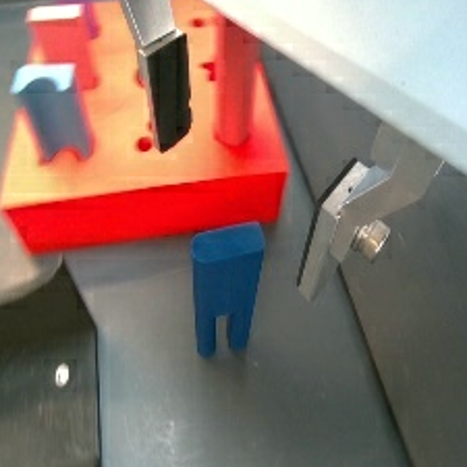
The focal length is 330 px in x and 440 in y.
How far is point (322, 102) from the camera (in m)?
0.325
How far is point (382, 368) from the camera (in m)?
0.238
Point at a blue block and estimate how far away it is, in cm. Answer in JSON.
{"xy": [227, 262], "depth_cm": 17.2}
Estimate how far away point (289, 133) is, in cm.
35.3
